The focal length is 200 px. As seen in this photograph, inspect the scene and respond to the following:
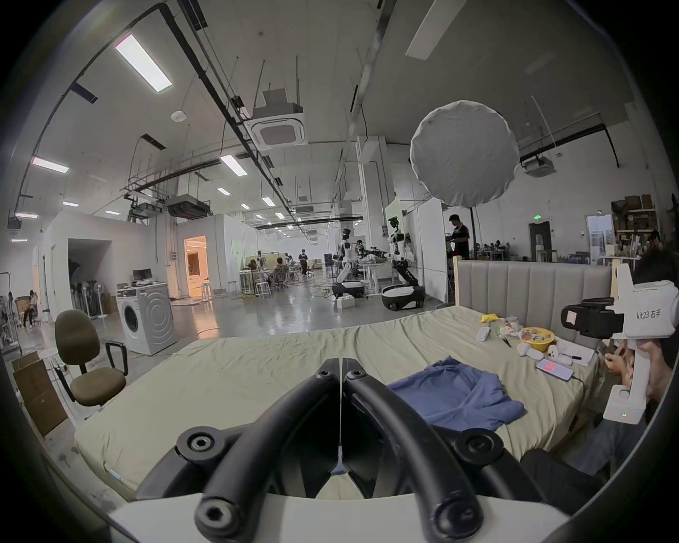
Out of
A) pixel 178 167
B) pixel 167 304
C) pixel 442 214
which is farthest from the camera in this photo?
pixel 178 167

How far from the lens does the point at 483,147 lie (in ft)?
3.186

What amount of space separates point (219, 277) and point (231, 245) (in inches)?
50.73

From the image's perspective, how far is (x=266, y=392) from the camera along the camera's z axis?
61.1cm

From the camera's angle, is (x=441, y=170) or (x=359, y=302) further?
(x=359, y=302)

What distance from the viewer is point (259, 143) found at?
121.81 inches

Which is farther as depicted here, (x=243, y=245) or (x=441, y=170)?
(x=243, y=245)

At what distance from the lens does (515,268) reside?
2.726 ft

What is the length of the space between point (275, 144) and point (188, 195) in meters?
4.256

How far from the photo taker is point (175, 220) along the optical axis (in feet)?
19.719

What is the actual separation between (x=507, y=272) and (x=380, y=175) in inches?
247.21

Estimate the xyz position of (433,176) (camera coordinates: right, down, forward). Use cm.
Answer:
(70.1, -71.6, 129.2)

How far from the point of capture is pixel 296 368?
2.599 ft

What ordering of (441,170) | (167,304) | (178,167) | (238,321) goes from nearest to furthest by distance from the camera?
1. (441,170)
2. (167,304)
3. (238,321)
4. (178,167)

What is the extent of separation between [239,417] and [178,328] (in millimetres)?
3554

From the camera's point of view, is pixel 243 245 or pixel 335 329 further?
pixel 243 245

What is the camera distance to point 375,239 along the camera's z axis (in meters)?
6.189

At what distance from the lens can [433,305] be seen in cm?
300.3

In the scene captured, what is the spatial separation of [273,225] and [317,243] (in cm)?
186.6

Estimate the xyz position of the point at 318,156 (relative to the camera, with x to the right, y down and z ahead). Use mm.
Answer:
(-808, -4467, 6920)

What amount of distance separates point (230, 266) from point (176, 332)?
440.8cm

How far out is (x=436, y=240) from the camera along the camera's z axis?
10.015 feet

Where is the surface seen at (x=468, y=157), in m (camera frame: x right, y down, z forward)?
(0.901, -0.806, 1.075)
